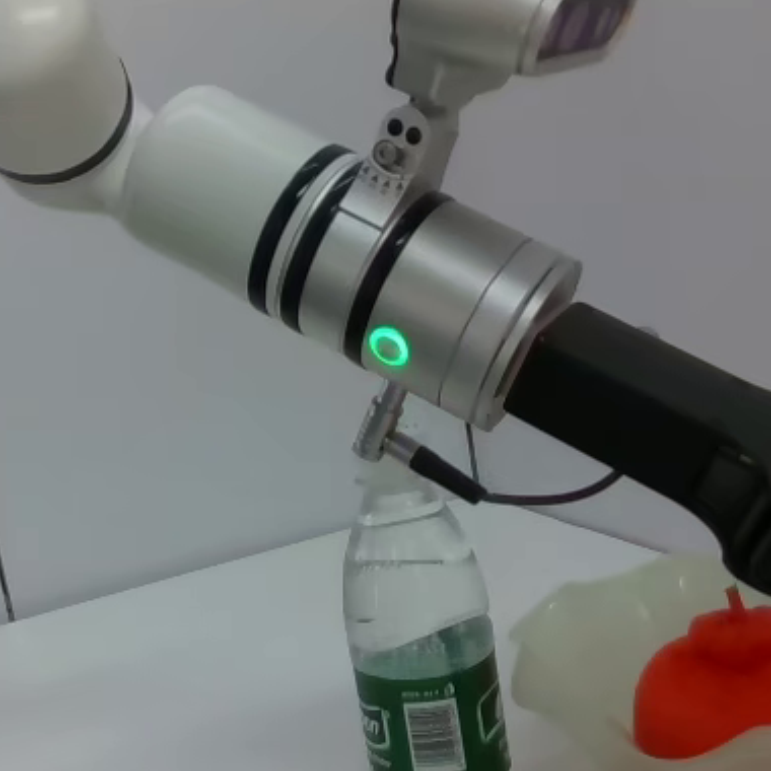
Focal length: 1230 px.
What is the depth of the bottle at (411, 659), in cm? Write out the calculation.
Real span ≈ 5.7 cm
Endpoints: (355, 668), (493, 647)
Apparent span = √((493 − 355)² + (668 − 647)²) = 140 px
Depth = focal length × real span ÷ apparent span = 1230 × 5.7 ÷ 140 = 50.1 cm
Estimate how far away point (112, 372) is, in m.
0.935
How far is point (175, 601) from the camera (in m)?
0.905
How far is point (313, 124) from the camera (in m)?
0.954
